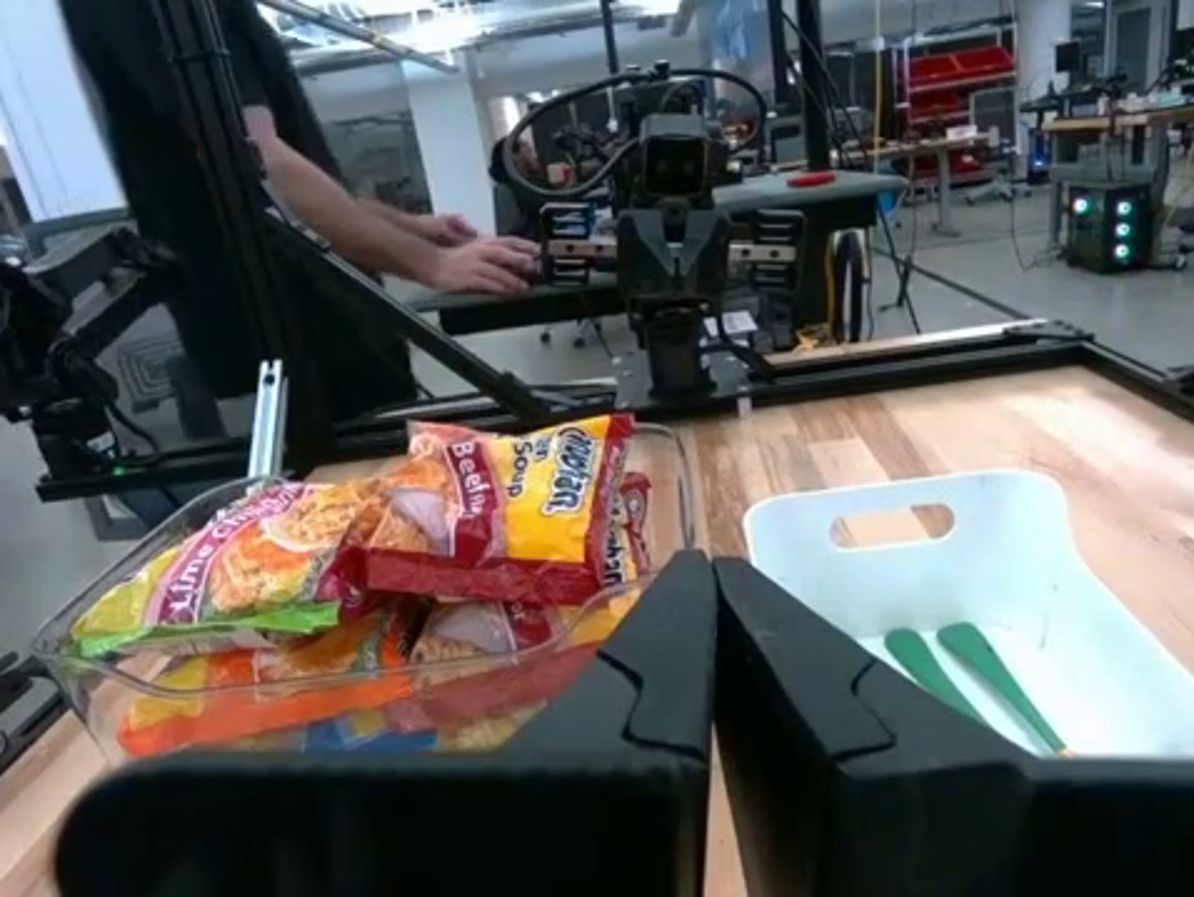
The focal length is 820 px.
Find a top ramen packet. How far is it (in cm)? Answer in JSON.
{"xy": [490, 523], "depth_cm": 31.6}
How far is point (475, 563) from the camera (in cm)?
31.0
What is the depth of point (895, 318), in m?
4.14
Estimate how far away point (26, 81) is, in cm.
322.1
